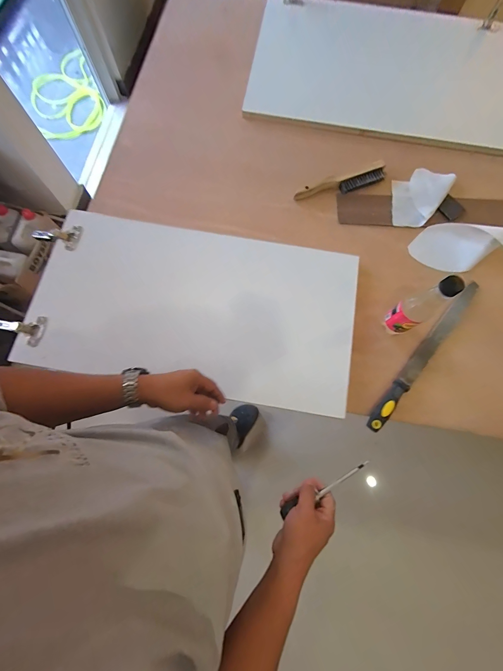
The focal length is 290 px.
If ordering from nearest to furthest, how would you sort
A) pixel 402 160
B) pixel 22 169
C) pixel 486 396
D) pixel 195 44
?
pixel 486 396, pixel 402 160, pixel 195 44, pixel 22 169

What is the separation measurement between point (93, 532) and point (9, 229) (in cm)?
167.9

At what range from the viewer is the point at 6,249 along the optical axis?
1.331m

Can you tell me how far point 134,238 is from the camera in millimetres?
682

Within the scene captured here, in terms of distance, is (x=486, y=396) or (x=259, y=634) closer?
(x=259, y=634)

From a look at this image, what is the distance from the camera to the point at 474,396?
1.950ft

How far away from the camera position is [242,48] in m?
0.934

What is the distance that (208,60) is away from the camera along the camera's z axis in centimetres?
88.7

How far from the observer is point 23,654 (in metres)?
0.155

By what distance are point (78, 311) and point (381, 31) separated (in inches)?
48.89

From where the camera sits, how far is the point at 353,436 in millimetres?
1109

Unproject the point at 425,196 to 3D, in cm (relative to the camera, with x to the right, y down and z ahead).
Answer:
(42.1, -33.7, 71.2)

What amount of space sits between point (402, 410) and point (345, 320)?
0.217 meters

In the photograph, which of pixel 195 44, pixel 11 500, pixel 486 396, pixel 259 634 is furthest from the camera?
pixel 195 44

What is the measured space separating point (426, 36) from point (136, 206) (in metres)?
1.069

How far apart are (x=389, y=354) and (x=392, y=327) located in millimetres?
62

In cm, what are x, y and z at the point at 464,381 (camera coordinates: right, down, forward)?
(44.1, 9.6, 60.9)

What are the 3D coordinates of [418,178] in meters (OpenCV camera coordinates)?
(0.412, -0.387, 0.728)

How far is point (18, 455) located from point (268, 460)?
3.545 feet

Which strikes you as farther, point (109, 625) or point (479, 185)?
point (479, 185)

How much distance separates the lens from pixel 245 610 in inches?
14.98

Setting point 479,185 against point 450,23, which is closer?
point 479,185

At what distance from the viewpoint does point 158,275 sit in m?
0.665
